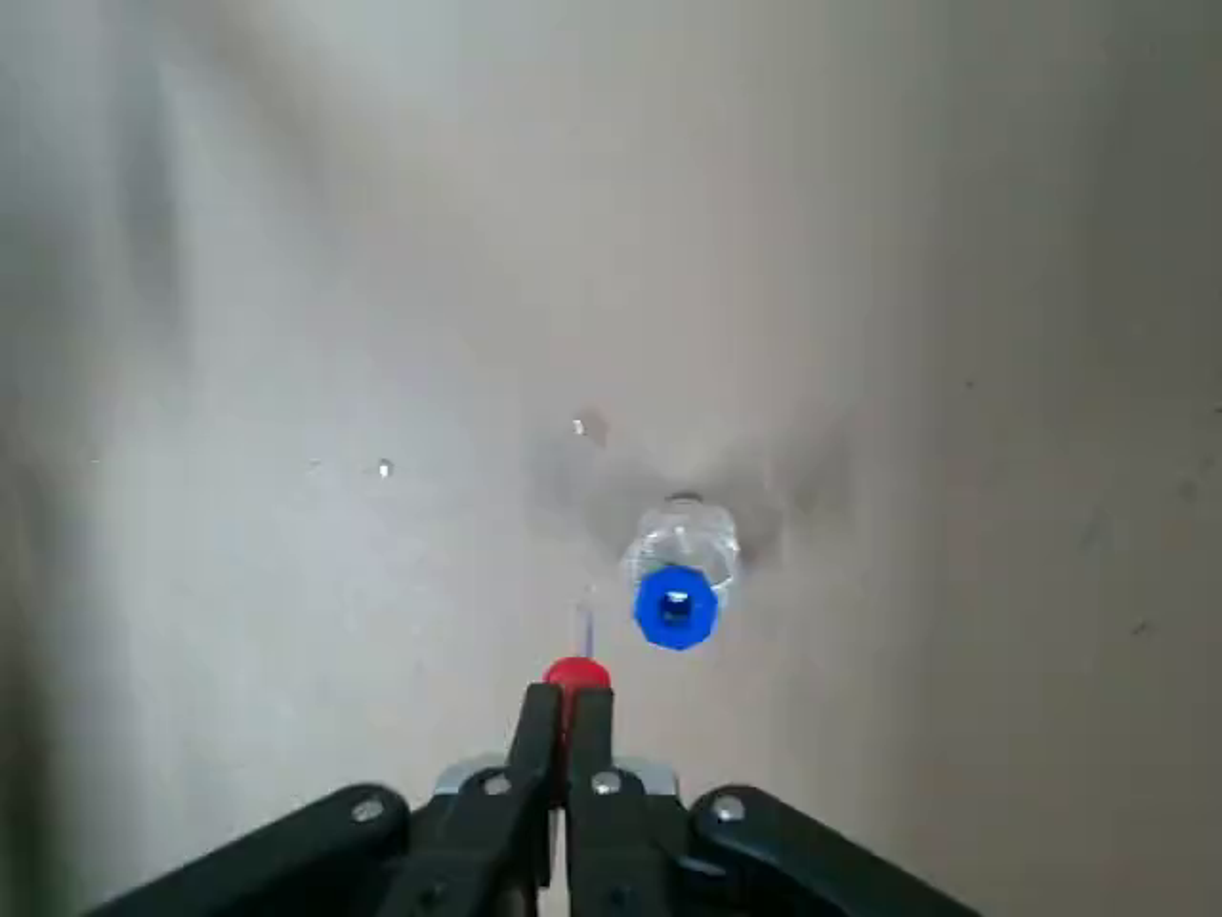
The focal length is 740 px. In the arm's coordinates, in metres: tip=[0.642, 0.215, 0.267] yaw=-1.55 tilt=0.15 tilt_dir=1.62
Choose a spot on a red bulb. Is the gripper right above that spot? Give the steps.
Red bulb: pixel (573, 671)
Spot straight below the gripper: (664, 518)
Offset right in the picture ≈ 0.000 m
Offset up in the picture ≈ 0.011 m, ignoring height (the point only appears below the landing spot because of the viewpoint)
Picture right, in the arm's axes = (cos(yaw), sin(yaw)) = (cos(-1.55), sin(-1.55)) = (0.021, -1.000)
Picture up, in the arm's axes = (-sin(yaw), cos(yaw)) = (1.000, 0.021)
Move = offset right · picture right + offset up · picture up = 0.000 · (0.021, -1.000) + 0.011 · (1.000, 0.021) = (0.011, 0.000) m
New position = tip + move = (0.642, 0.215) + (0.011, 0.000) = (0.653, 0.215) m
Distance to move = √(0.011² + 0.000²) = 0.011 m
Lined up (within 0.02 m)? 0.011 < 0.02, so yes
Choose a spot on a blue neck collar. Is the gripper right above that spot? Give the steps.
Blue neck collar: pixel (671, 606)
Spot straight below the gripper: (664, 518)
Offset right in the picture ≈ 0.007 m
Offset up in the picture ≈ -0.028 m
Picture right, in the arm's axes = (cos(yaw), sin(yaw)) = (cos(-1.55), sin(-1.55)) = (0.021, -1.000)
Picture up, in the arm's axes = (-sin(yaw), cos(yaw)) = (1.000, 0.021)
Move = offset right · picture right + offset up · picture up = 0.007 · (0.021, -1.000) + (-0.028) · (1.000, 0.021) = (-0.028, -0.008) m
New position = tip + move = (0.642, 0.215) + (-0.028, -0.008) = (0.614, 0.207) m
Distance to move = √((-0.028)² + (-0.008)²) = 0.029 m
Lined up (within 0.02 m)? 0.029 ≥ 0.02, so no
